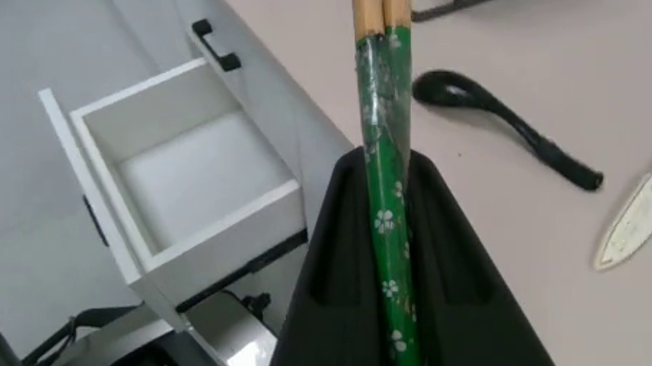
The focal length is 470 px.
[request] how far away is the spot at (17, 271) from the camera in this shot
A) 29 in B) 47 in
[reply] B)
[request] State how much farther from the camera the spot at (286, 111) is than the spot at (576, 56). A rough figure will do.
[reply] 4 in
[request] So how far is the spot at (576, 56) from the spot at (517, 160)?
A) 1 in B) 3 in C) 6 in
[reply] C)
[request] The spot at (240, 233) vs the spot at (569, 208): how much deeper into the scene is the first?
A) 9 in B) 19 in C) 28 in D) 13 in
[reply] D)
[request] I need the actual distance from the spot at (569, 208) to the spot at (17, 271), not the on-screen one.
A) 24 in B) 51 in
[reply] B)
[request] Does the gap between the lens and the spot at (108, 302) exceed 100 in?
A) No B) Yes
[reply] A)
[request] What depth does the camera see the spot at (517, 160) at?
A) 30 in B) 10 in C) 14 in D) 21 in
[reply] C)
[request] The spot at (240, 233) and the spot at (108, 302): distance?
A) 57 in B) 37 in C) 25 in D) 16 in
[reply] C)
